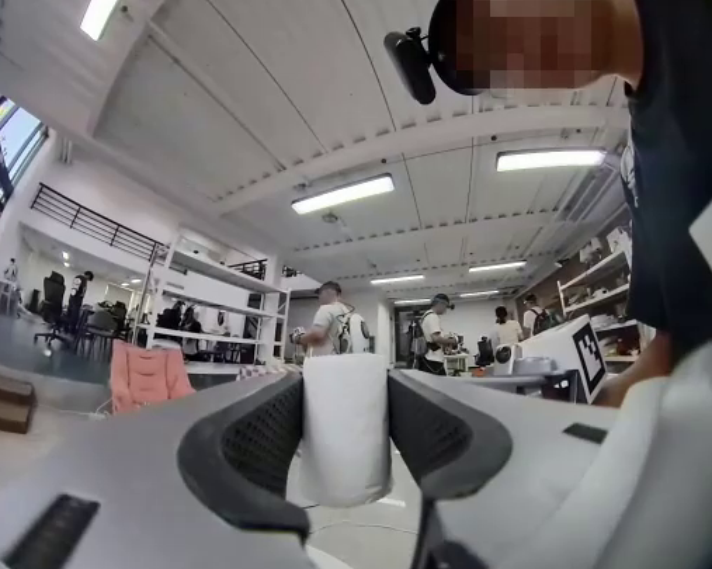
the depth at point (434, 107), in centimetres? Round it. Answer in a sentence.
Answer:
From the viewpoint of this photo, point (434, 107) is 143 cm away.
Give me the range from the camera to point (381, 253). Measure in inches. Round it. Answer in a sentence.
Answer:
Point (381, 253) has a depth from the camera of 179 in.
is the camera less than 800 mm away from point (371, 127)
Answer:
no
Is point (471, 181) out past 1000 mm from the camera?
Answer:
yes
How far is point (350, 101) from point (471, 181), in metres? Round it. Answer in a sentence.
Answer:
The distance from point (350, 101) to point (471, 181) is 1.79 m.
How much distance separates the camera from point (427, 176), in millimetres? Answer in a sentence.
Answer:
From the viewpoint of this photo, point (427, 176) is 2302 mm away.
